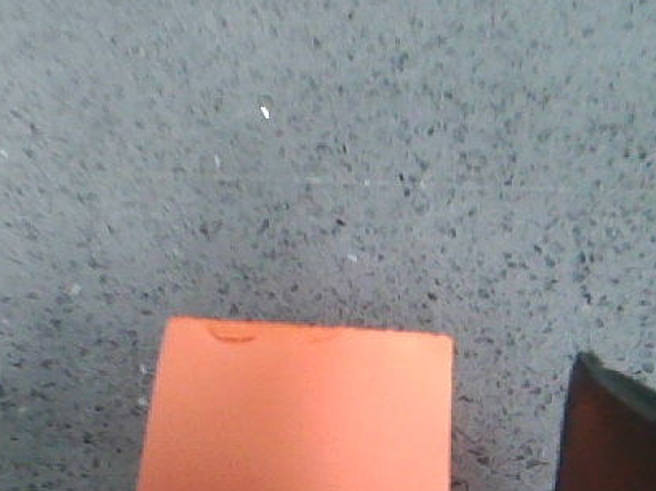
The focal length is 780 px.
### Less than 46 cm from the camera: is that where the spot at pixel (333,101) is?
Yes

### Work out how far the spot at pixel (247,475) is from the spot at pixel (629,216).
Measured point to point, the spot at pixel (247,475) and the spot at pixel (629,216) are 13.1 cm apart.

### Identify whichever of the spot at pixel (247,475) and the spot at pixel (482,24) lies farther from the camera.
Ranking the spot at pixel (247,475) and the spot at pixel (482,24) by depth, the farther comes out as the spot at pixel (482,24).

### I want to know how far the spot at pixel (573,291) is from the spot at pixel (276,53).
The actual distance between the spot at pixel (573,291) and the spot at pixel (276,53) is close to 11.7 cm.

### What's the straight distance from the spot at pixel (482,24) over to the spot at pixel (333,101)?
The spot at pixel (333,101) lies at a distance from the spot at pixel (482,24) of about 5.1 cm.

